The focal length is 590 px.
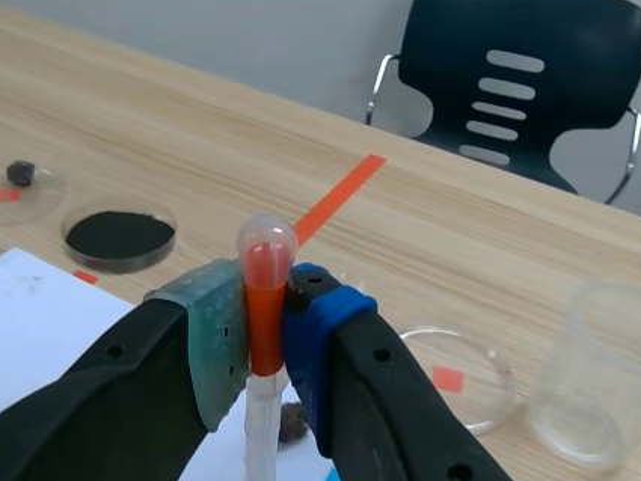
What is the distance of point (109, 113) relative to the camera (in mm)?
654

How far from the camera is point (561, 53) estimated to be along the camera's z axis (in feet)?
3.743

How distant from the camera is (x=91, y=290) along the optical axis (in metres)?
0.429

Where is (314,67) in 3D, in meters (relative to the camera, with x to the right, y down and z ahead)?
(-0.014, -0.406, 1.409)

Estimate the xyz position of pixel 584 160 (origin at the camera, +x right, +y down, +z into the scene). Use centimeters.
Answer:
(75.4, -22.8, 169.1)

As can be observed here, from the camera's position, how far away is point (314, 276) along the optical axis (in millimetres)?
111

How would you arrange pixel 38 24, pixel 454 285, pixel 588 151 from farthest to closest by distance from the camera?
pixel 588 151
pixel 38 24
pixel 454 285

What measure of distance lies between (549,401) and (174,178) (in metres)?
0.383

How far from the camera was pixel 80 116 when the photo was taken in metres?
0.640

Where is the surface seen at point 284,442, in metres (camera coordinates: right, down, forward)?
(-0.022, 0.121, 0.347)

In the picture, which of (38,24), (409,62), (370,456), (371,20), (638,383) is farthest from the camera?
(371,20)

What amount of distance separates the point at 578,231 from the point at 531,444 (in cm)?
27.6

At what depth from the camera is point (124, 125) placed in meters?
0.636

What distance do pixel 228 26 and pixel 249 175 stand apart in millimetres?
889

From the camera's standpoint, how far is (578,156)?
66.33 inches

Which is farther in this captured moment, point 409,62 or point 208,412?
point 409,62

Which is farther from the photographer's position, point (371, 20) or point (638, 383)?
point (371, 20)

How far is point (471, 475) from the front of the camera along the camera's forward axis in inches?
2.51

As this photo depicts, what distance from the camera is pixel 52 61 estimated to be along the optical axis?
0.748 m

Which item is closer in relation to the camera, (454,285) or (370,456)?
(370,456)

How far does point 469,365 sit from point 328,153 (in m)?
0.306

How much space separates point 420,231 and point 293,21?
3.100ft

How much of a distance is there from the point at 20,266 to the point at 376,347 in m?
0.422
